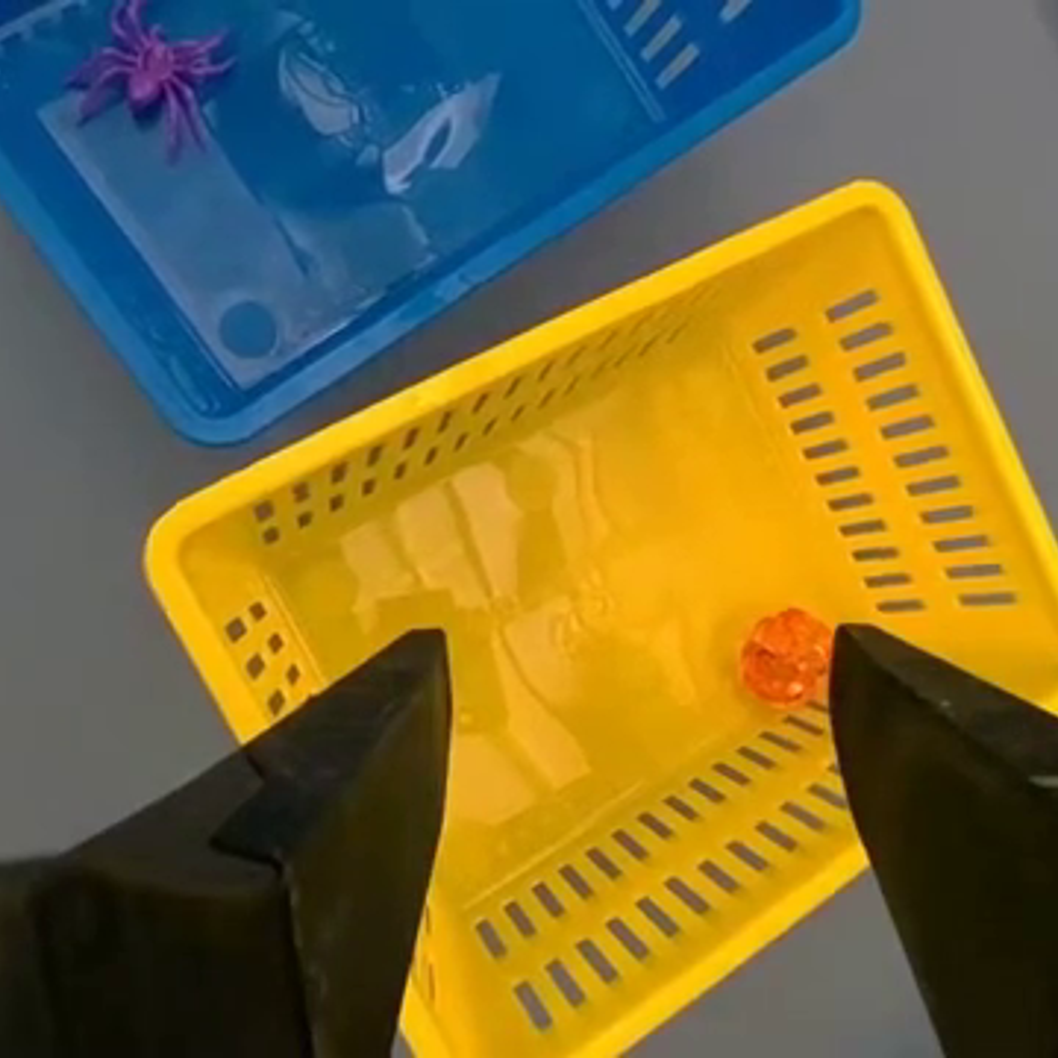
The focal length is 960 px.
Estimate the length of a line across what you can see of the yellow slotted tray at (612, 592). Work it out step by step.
Real span ≈ 11.5 cm
Edges: (502, 344), (788, 927)
Span in pixels = sqrt((788 - 502)^2 + (927 - 344)^2) = 649 px
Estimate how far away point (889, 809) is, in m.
0.091
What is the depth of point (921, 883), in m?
0.086
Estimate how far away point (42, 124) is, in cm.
19.1
